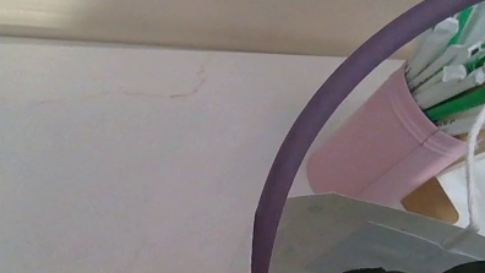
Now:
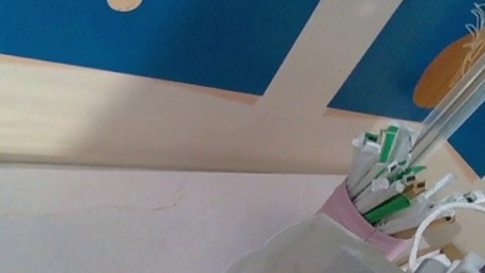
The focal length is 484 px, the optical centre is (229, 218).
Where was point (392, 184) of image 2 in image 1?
[471, 73]
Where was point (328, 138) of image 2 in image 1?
[375, 14]
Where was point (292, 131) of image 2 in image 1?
[334, 3]
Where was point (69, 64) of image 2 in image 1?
out of view
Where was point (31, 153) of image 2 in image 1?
[21, 24]
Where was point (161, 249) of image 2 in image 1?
[178, 144]
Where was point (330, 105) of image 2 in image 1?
out of view
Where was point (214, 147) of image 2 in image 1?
[241, 21]
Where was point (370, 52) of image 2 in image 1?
out of view
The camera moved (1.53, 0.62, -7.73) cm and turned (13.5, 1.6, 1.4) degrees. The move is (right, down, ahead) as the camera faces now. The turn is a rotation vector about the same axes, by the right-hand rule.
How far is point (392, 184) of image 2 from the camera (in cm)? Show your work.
In image 1: (471, 73)
Lens distortion: small
Without the rotation = (471, 73) rotated by (-13.5, -1.6, -1.4) degrees = (443, 187)
Disparity in x = 443 − 392 = 51 px
Pixels from centre = 443 − 229 = 214 px
Depth = (focal length × move right − pixels from centre × move ahead) ÷ disparity = (484 × 1.53 − 214 × (-7.73)) ÷ 51 = (740.52 − (-1654.22)) ÷ 51 = 2394.74 ÷ 51 = 47.0 cm
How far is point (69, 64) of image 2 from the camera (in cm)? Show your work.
In image 1: out of view, so can't triangulate
Estimated depth ≈ 50.3 cm
